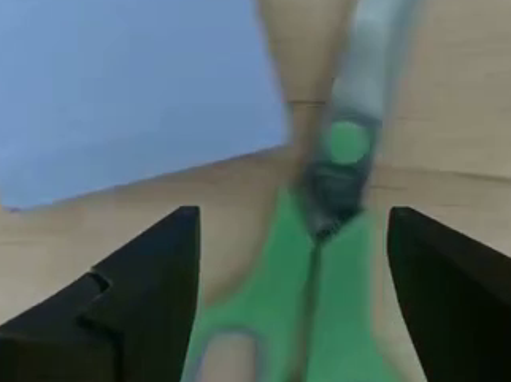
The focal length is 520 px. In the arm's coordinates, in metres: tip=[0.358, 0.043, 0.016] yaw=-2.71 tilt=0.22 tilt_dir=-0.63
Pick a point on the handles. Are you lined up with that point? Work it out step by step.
Handles: at (295, 325)
Going straight down, the gripper lands at: (300, 200)
Gap right in the image ≈ 0.000 m
Gap up in the image ≈ -0.033 m
Image right, in the arm's axes = (cos(yaw), sin(yaw)) = (cos(-2.71), sin(-2.71)) = (-0.908, -0.418)
Image up, in the arm's axes = (-sin(yaw), cos(yaw)) = (0.418, -0.908)
Move = gap right × image right + gap up × image up = 0.000 × (-0.908, -0.418) + (-0.033) × (0.418, -0.908) = (-0.014, 0.030) m
Goal = tip + move = (0.358, 0.043) + (-0.014, 0.030) = (0.344, 0.073) m
Distance to move = √((-0.014)² + 0.030²) = 0.033 m
Lined up (within 0.02 m)? 0.033 ≥ 0.02, so no
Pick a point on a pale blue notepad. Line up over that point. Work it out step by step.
Pale blue notepad: at (105, 21)
Going straight down, the gripper lands at: (300, 200)
Gap right in the image ≈ -0.047 m
Gap up in the image ≈ 0.044 m
Image right, in the arm's axes = (cos(yaw), sin(yaw)) = (cos(-2.71), sin(-2.71)) = (-0.908, -0.418)
Image up, in the arm's axes = (-sin(yaw), cos(yaw)) = (0.418, -0.908)
Move = gap right × image right + gap up × image up = -0.047 × (-0.908, -0.418) + 0.044 × (0.418, -0.908) = (0.061, -0.020) m
Goal = tip + move = (0.358, 0.043) + (0.061, -0.020) = (0.419, 0.023) m
Distance to move = √(0.061² + (-0.020)²) = 0.064 m
Lined up before moving (within 0.02 m)? 0.064 ≥ 0.02, so no
